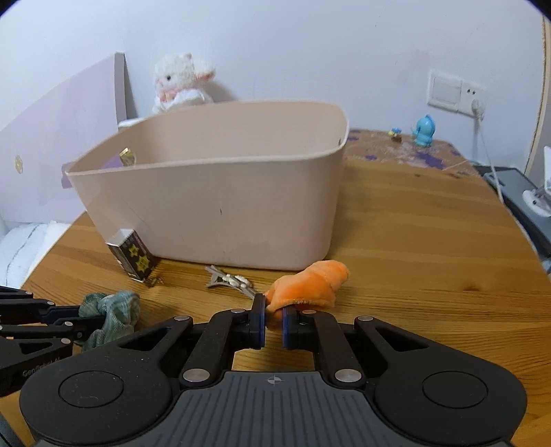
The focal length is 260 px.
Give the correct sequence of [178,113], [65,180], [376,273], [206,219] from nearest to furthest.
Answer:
[206,219]
[376,273]
[178,113]
[65,180]

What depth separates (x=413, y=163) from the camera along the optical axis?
39.8 centimetres

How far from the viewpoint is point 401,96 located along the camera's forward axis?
1.539ft

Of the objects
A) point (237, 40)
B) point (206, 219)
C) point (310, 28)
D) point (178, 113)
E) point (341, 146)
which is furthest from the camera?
point (237, 40)

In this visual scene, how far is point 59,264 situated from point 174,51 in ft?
1.797

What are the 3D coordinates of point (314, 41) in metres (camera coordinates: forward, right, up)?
(0.427, 0.086, 0.433)

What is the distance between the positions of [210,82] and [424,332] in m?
0.646

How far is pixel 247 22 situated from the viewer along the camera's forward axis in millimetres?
414

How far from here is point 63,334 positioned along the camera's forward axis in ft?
0.381

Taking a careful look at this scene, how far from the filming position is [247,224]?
0.188 meters

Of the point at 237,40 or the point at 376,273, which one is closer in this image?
the point at 376,273

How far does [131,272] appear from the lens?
0.755ft

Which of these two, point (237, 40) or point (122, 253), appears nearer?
point (122, 253)

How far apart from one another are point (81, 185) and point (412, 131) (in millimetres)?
648

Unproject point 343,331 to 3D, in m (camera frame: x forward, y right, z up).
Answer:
(0.087, 0.025, -0.033)

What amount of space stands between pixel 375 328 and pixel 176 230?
17.7 centimetres

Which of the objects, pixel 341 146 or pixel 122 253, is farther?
pixel 122 253

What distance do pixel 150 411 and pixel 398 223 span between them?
0.298m

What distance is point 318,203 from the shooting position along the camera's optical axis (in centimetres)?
17.5

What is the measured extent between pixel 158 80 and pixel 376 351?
23.87 inches

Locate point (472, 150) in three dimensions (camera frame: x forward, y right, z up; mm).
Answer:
(496, 518, 240)

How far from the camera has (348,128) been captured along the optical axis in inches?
7.41

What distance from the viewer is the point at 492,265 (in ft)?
0.696
